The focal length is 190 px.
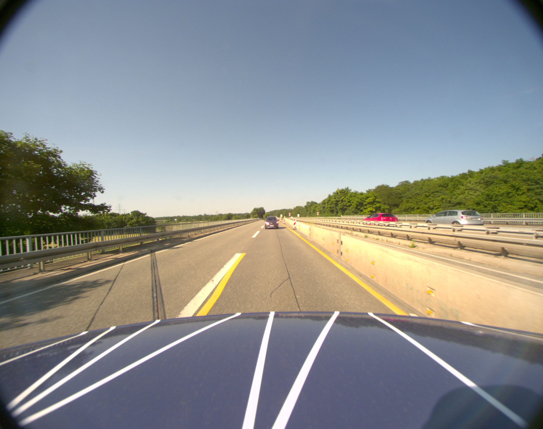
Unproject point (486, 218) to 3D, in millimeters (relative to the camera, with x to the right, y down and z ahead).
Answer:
(14750, 135, 13131)

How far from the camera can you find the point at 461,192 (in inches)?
1556

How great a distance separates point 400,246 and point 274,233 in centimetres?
1025

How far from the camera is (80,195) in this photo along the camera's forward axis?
9.65 m

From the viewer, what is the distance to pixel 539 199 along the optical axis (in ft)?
93.3

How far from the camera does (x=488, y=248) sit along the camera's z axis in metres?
5.84

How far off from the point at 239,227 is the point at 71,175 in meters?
20.1

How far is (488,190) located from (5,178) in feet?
185

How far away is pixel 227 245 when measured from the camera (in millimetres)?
10921

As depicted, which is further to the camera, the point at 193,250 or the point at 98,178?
the point at 98,178

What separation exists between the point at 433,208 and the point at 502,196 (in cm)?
1357

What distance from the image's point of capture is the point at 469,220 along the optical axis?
14259mm

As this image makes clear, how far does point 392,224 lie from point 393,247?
489 centimetres

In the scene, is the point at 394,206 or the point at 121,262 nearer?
the point at 121,262

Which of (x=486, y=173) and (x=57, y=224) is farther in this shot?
(x=486, y=173)

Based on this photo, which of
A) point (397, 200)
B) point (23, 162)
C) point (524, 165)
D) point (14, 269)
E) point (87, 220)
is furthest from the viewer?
point (397, 200)

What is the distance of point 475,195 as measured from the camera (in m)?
35.3

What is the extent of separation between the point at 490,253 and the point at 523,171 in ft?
152

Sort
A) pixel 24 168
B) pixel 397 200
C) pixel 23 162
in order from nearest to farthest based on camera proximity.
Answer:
pixel 24 168
pixel 23 162
pixel 397 200

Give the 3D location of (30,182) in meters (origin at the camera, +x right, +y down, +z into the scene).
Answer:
(-10.10, -1.41, 7.96)

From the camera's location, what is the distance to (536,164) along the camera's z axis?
113 ft

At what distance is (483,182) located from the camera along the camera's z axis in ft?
122

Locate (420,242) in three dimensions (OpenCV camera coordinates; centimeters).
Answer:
(758, 134, 977)
